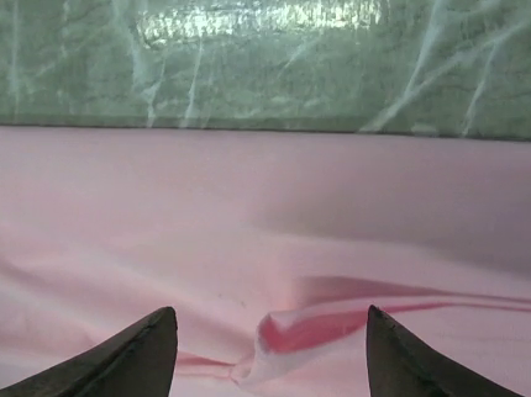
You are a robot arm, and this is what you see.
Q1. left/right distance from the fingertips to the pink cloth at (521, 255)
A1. 84 mm right.

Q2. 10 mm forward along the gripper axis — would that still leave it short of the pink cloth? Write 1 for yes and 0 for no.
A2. 1

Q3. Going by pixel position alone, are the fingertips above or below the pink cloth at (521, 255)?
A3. Below.

